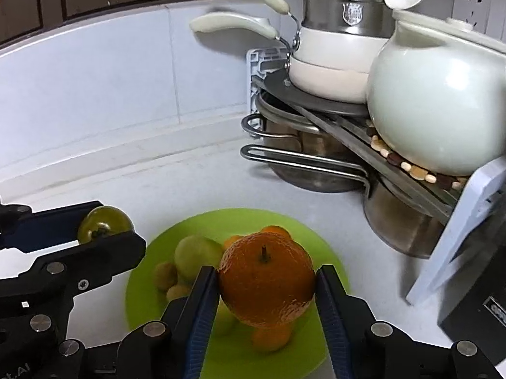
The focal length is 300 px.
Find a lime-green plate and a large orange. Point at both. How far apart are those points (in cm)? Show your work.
Lime-green plate: at (234, 369), depth ≈ 21.7 cm
Large orange: at (266, 271), depth ≈ 10.7 cm
Offset across the image ≈ 12.2 cm
Depth offset = 21.7 − 10.7 = 11.0 cm
Distance = √(offset across the image² + depth offset²) = √(12.2² + 11.0²) = 16.4 cm
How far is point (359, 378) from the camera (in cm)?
6.3
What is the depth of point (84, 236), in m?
0.124
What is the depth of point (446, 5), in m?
0.305
